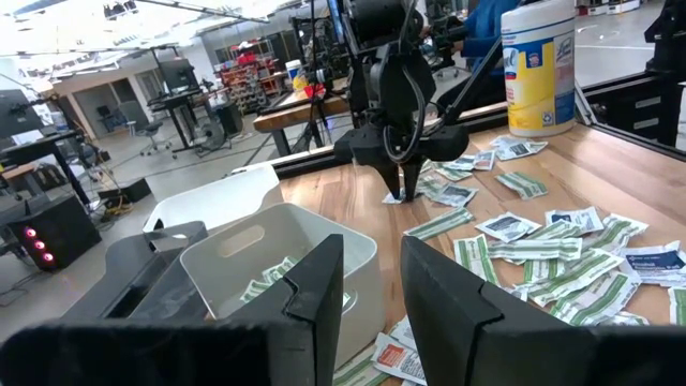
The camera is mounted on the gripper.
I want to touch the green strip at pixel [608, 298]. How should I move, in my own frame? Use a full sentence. The arm brings its fingertips to the green strip at pixel [608, 298] by translating the gripper 0.204m right, 0.118m down and 0.140m forward.
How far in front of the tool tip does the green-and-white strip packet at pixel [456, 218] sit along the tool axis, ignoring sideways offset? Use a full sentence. In the gripper's forward direction, the gap from the tips to the green-and-white strip packet at pixel [456, 218] measures 0.326m.
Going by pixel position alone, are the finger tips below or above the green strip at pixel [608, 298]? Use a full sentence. The finger tips appear above the green strip at pixel [608, 298] in the picture.
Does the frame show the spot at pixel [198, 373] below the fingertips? Yes.
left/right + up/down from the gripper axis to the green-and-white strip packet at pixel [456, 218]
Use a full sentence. The sideways and vertical offset from the gripper's axis to the green-and-white strip packet at pixel [456, 218] is 0.134m right and 0.127m down.
